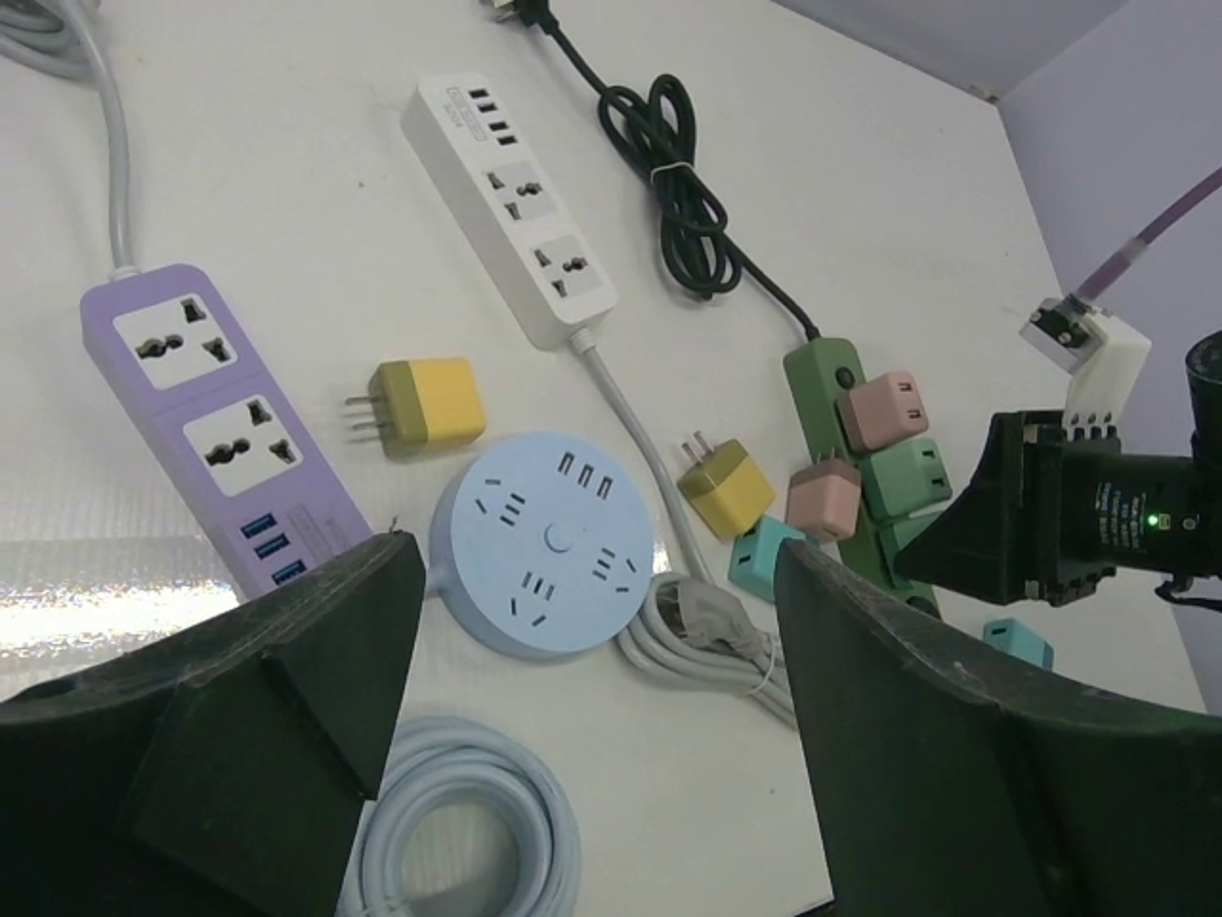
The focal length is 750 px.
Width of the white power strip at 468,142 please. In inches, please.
2.2
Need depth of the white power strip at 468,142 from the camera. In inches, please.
15.8
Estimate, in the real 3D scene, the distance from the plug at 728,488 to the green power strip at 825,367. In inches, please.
5.3
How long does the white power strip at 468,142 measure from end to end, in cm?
15.8
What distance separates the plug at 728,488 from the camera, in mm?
424
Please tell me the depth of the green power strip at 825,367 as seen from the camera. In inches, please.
19.7
